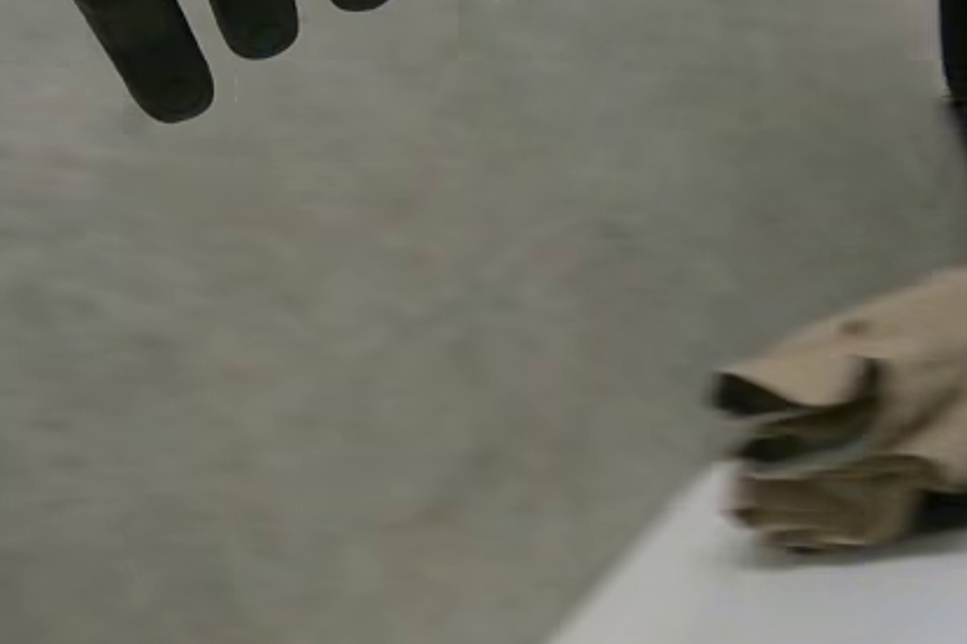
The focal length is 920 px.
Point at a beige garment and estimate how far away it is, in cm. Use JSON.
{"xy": [896, 391], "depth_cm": 52.2}
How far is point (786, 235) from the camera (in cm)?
121.4
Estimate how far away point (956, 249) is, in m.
1.491
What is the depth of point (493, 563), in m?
0.805
